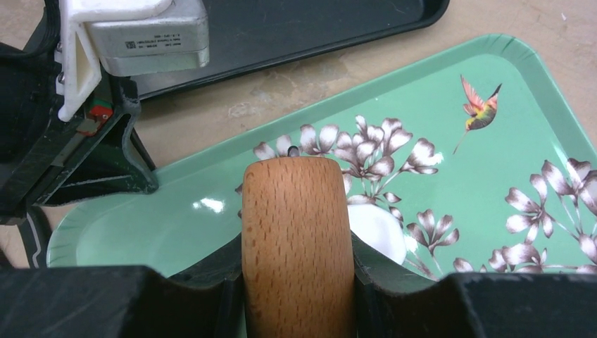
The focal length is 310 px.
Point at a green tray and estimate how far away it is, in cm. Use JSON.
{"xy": [486, 208], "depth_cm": 27.0}
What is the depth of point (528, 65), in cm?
28.5
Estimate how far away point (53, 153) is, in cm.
13.9
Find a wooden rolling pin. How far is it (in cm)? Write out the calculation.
Pixel: (297, 244)
Edges: (242, 249), (351, 246)
Apparent span = √((351 − 242)² + (249 − 246)²) = 109 px
Real span ≈ 3.2 cm
Depth = focal length × real span ÷ apparent span = 310 × 3.2 ÷ 109 = 9.1 cm
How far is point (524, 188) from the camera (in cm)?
27.5
